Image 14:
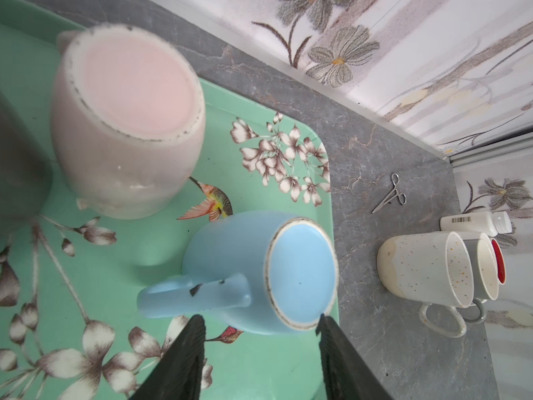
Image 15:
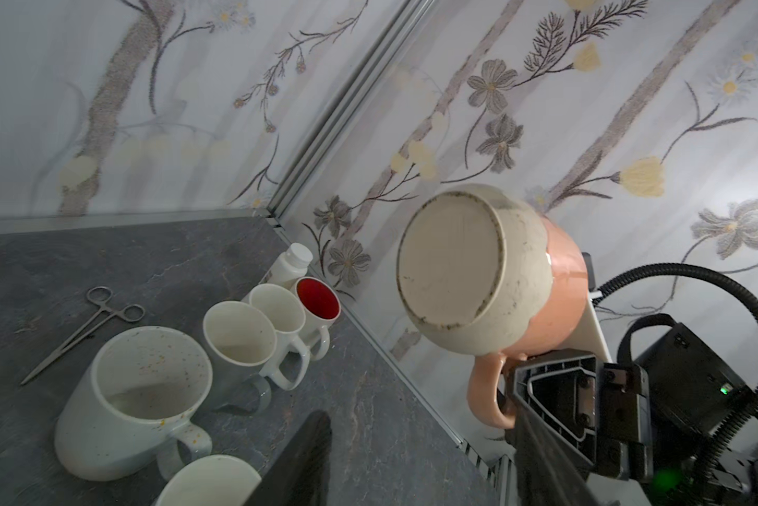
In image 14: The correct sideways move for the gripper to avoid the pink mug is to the right.
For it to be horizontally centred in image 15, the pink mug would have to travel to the left.
